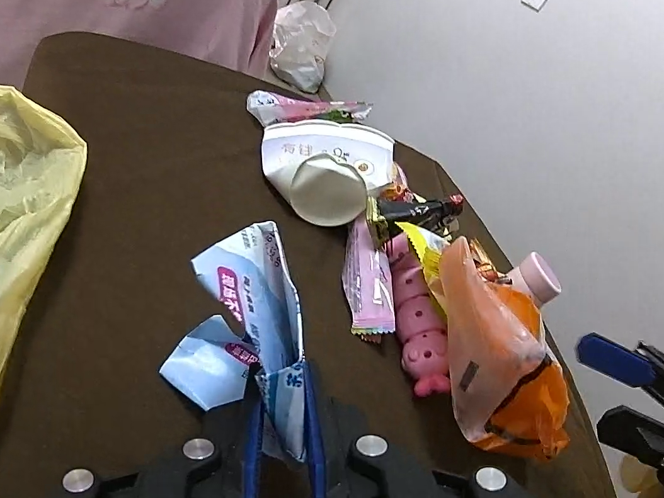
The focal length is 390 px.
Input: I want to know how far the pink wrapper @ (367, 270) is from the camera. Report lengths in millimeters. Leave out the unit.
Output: 223
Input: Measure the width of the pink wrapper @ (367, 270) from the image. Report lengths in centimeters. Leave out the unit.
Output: 2.8
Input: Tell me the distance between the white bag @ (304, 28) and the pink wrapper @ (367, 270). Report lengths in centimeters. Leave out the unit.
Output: 176.8
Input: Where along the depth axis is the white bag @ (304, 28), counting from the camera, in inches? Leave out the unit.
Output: 60.5
